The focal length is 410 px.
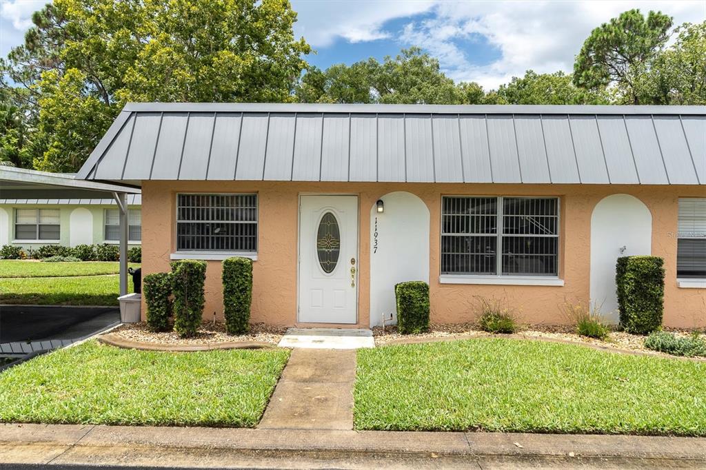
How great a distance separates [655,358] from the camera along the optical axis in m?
5.87

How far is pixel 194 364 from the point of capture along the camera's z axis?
5594 mm

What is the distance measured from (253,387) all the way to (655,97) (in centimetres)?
2418

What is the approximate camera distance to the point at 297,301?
766cm

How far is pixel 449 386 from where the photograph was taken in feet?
16.0

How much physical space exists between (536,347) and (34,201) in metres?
24.1

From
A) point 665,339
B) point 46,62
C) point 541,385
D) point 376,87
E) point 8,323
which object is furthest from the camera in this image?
point 376,87

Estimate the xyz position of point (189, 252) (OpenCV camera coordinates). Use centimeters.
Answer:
(-305, 33, 776)

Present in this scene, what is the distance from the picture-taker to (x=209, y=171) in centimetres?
698

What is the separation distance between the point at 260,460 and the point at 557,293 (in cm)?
606

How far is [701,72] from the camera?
62.6 feet

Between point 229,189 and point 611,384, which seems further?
point 229,189

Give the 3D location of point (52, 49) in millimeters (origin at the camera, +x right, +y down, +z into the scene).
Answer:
(-16940, -10483, 23406)

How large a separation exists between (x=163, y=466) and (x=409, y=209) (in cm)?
544

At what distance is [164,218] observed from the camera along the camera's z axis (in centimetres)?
762

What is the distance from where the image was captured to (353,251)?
7652 millimetres

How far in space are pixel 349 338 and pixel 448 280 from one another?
2.09 meters

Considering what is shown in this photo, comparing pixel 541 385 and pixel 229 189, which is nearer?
pixel 541 385

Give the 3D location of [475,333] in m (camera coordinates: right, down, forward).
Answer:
(2.10, 1.69, 7.12)

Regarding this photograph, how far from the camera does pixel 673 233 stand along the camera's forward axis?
24.5 feet

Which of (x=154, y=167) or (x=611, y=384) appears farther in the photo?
(x=154, y=167)

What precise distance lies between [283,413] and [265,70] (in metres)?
17.2

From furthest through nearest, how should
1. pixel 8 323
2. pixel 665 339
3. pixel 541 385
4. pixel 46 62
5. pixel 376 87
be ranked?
pixel 376 87
pixel 46 62
pixel 8 323
pixel 665 339
pixel 541 385
